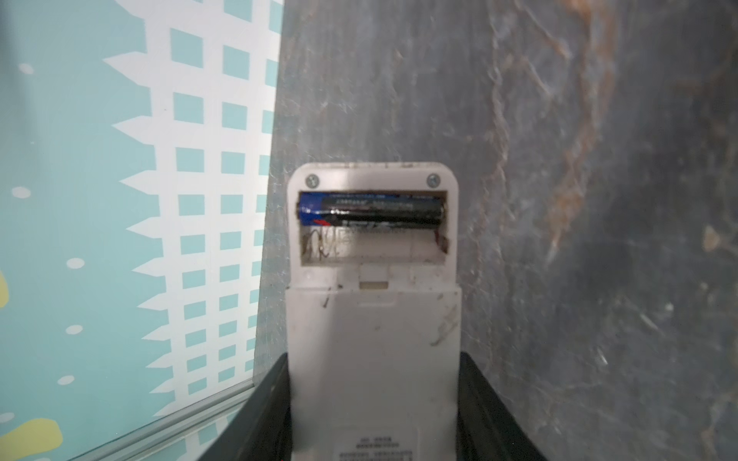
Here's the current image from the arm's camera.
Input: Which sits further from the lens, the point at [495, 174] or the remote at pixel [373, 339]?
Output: The point at [495, 174].
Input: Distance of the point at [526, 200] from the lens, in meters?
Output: About 0.120 m from the camera.
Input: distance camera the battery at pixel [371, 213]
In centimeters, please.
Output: Approximately 7.8 cm.
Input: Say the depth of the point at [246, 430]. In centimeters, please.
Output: Its depth is about 6.4 cm.
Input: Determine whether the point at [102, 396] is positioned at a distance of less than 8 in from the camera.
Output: Nope
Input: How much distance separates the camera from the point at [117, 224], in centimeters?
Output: 32.3 cm.
